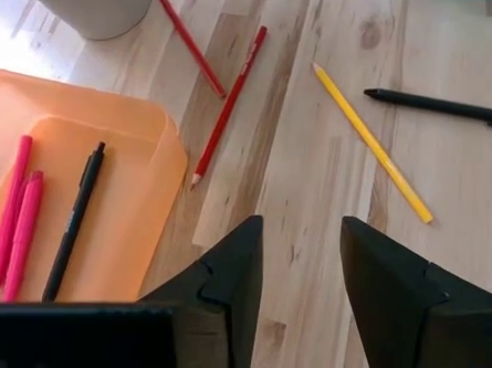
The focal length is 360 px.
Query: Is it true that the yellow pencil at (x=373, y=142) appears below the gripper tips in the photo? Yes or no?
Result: no
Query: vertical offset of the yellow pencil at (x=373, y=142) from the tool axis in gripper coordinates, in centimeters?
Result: down: 2.2 cm
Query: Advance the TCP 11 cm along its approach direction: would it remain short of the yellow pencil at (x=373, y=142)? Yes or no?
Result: yes
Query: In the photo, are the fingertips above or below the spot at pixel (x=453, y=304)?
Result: above
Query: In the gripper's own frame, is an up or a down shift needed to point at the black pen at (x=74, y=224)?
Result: down
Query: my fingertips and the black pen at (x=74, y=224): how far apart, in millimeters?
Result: approx. 263 mm
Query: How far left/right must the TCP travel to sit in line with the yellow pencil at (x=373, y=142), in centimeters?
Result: right: 7.0 cm
